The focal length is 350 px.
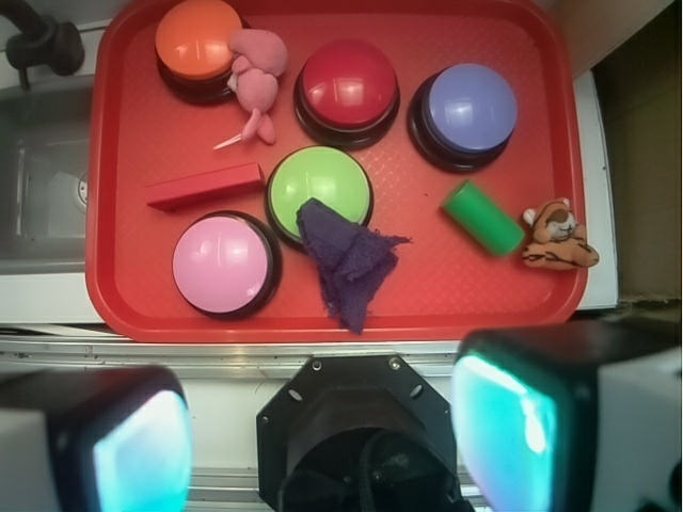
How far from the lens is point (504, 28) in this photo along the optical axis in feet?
0.98

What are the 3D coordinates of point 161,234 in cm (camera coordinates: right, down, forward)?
(-13.5, -2.2, 28.9)

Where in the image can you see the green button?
(318,189)

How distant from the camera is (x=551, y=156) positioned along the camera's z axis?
0.29 m

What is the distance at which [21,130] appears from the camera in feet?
1.00

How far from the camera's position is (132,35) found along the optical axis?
29.3 cm

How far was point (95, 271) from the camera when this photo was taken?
0.915 feet

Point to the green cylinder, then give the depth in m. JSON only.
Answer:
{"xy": [482, 217], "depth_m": 0.266}

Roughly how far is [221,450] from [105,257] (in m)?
0.19

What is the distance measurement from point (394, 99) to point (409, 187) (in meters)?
0.07

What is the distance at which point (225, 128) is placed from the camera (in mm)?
291

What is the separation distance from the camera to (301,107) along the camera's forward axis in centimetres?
27.2

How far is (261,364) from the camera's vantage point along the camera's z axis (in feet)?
0.94

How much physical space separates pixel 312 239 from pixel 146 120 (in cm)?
18.9

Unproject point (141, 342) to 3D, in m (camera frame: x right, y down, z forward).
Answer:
(-0.154, 0.069, 0.290)

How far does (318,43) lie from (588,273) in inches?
12.01
